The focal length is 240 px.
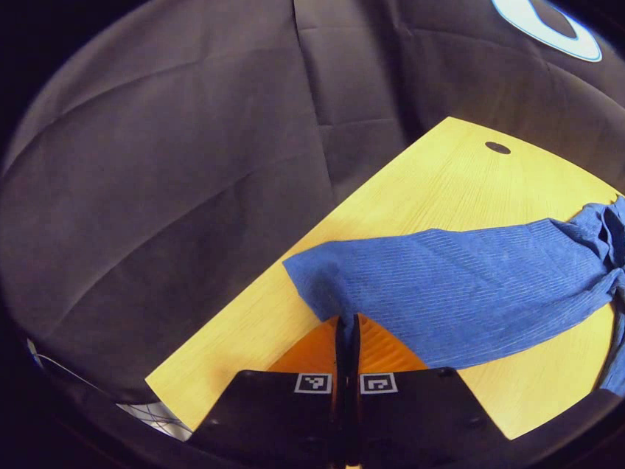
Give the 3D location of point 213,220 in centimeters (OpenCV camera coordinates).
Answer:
(-24.4, -3.7, 54.3)

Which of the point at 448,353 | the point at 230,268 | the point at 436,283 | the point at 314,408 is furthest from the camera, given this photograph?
the point at 230,268

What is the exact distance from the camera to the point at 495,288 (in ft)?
0.486

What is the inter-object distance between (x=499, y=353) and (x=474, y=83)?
2.014 feet

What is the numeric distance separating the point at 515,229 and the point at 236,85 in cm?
59.1

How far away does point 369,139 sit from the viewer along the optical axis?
659 millimetres

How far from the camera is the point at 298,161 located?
63.0cm

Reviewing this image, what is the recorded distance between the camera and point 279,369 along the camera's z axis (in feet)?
0.278

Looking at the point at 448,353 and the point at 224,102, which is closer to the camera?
the point at 448,353

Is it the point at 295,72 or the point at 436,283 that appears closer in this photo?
the point at 436,283

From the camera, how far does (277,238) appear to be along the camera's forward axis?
0.701m

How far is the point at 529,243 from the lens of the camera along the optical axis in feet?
0.561

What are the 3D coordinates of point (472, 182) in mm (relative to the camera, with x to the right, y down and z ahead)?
(220, -84, 267)

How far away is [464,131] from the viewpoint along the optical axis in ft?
1.339

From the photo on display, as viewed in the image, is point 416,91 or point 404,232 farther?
point 416,91

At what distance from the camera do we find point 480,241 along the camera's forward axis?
0.187 m

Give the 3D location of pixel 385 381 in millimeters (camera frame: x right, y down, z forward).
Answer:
(24, 60, 66)

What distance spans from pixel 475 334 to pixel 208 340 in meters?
0.202

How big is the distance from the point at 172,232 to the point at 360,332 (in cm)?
51.2

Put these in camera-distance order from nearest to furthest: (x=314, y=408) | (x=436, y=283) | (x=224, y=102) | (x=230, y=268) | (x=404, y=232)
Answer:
(x=314, y=408)
(x=436, y=283)
(x=404, y=232)
(x=224, y=102)
(x=230, y=268)

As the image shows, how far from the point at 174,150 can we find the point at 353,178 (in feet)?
1.867

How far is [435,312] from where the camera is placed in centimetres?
14.7

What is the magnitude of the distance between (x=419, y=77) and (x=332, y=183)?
1.568 feet
